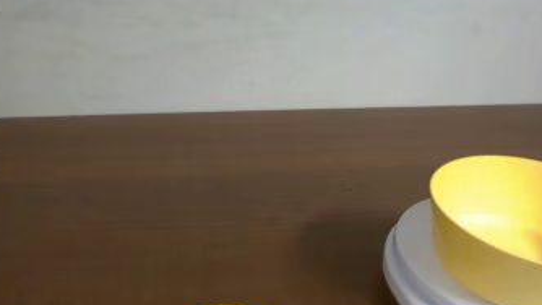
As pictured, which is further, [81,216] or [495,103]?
[495,103]

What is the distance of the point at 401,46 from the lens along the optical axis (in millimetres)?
647

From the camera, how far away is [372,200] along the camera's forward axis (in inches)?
18.92

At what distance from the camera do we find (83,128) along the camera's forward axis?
56.5 cm

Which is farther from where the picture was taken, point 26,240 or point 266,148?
point 266,148

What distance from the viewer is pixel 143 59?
582 mm

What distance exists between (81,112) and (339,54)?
1.011 feet

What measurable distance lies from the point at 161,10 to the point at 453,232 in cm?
39.1

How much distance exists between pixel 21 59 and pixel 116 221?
253 mm

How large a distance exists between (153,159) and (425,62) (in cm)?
35.6

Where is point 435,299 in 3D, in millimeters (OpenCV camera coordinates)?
(98, 88, 325)

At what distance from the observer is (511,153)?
0.590m

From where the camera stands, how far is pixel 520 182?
1.235ft

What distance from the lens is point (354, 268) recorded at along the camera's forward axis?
1.289 feet

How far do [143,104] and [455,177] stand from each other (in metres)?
0.369

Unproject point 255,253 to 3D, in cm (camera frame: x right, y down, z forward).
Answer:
(-1.2, 7.7, 39.8)

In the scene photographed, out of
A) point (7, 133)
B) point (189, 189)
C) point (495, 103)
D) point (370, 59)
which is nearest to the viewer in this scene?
point (189, 189)

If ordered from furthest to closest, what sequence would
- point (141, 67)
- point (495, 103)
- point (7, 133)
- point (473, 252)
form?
point (495, 103), point (141, 67), point (7, 133), point (473, 252)

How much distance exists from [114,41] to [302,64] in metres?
0.217

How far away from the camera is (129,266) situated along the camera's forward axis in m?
0.370

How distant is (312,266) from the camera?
390 millimetres

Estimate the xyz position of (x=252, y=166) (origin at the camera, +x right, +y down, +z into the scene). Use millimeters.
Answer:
(-20, 14, 519)

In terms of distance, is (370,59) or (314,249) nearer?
(314,249)
